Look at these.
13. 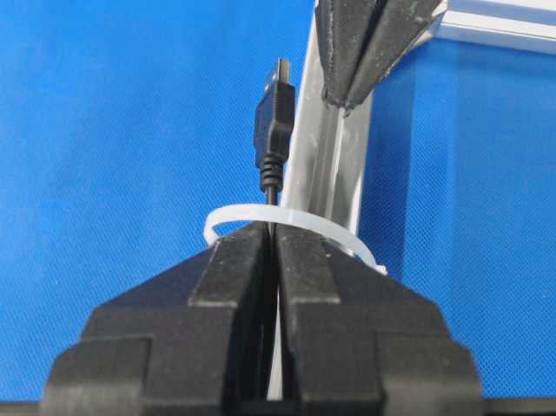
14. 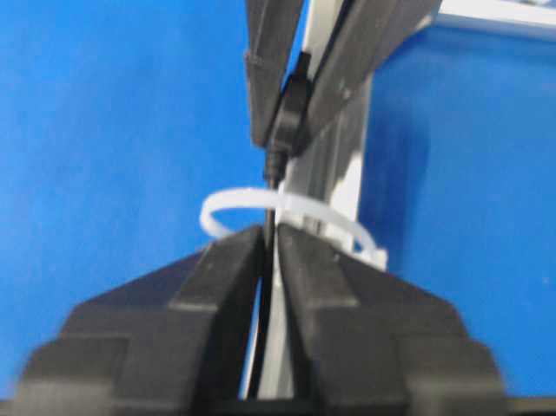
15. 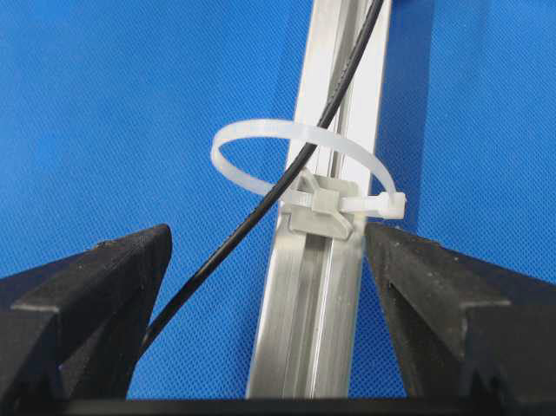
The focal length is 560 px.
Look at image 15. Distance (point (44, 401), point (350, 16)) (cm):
17.6
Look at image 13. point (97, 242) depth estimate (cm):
22.6
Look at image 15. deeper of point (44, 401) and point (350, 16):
point (350, 16)
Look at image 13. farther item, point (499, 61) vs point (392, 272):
point (499, 61)
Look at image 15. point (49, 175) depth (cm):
21.5
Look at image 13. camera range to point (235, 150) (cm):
24.6
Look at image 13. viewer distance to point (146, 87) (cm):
25.9
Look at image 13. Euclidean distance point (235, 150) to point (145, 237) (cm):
5.5
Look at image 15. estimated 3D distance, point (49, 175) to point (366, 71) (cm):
12.5
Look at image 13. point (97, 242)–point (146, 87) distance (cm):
7.8
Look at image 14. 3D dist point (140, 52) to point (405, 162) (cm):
13.1
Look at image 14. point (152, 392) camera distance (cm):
6.6
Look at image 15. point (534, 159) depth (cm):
22.3
